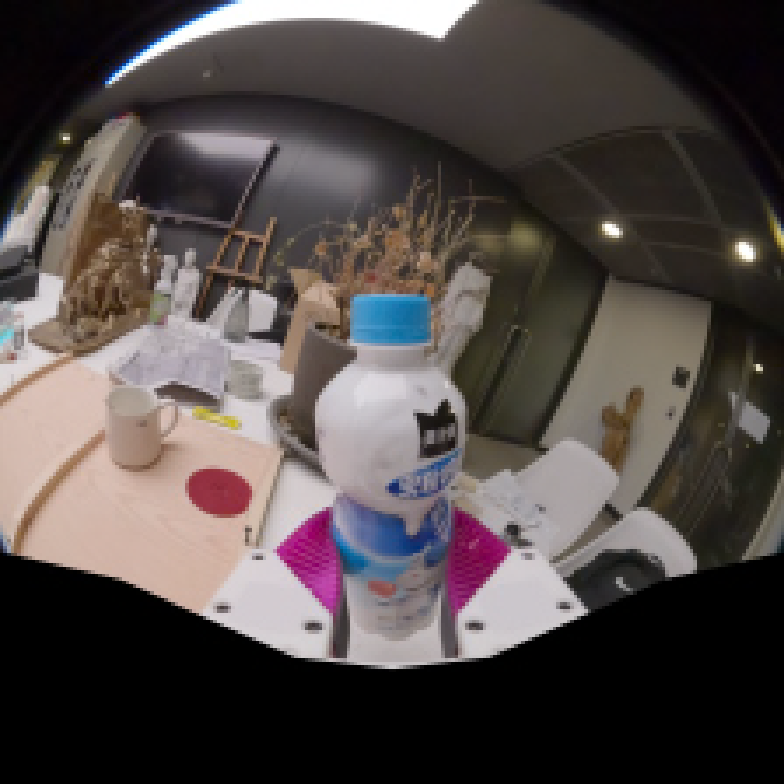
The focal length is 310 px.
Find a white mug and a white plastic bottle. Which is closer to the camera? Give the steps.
White mug: at (134, 435), depth: about 25.9 cm
White plastic bottle: at (390, 425), depth: about 8.4 cm
Compare the depths: 8.4 < 25.9
Answer: white plastic bottle
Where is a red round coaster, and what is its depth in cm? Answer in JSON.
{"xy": [222, 495], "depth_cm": 32.2}
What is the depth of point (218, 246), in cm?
202.8
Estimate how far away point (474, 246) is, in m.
2.492
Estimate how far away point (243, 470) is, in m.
0.386
